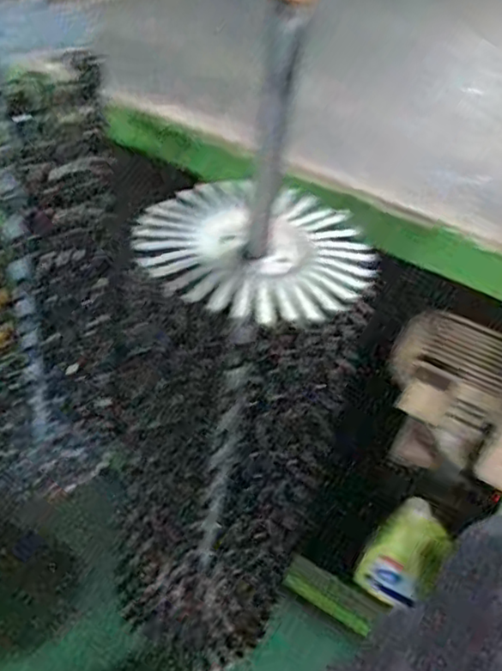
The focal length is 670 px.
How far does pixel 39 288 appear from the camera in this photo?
80.4 cm

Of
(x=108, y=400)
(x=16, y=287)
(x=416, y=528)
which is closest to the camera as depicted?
(x=16, y=287)

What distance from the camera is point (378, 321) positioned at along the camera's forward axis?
1.342m

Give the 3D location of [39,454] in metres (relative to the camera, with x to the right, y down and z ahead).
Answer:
(-0.316, 0.177, 0.988)

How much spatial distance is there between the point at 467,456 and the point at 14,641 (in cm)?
106.6

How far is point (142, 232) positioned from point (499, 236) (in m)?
0.459

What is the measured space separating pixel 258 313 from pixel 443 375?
94.0cm

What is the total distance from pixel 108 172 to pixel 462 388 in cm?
92.7

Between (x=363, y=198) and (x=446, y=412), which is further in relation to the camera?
(x=446, y=412)

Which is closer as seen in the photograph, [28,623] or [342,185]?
[342,185]

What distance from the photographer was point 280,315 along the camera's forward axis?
53.8 centimetres

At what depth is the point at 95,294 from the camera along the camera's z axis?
835 millimetres

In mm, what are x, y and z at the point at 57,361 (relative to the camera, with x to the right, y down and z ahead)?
(-260, 34, 891)

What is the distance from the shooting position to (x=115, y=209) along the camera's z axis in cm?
78.2

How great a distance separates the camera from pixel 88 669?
4.706 feet

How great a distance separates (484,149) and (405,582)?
33.03 inches

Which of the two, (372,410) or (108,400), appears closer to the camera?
(108,400)

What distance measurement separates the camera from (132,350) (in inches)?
35.48

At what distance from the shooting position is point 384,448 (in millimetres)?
1456

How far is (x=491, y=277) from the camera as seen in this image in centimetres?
79.9

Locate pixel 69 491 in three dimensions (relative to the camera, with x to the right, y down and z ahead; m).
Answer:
(-0.283, 0.242, 1.038)

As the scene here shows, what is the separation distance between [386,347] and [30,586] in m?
0.908

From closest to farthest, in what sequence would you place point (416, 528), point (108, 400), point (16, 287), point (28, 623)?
point (16, 287), point (108, 400), point (416, 528), point (28, 623)
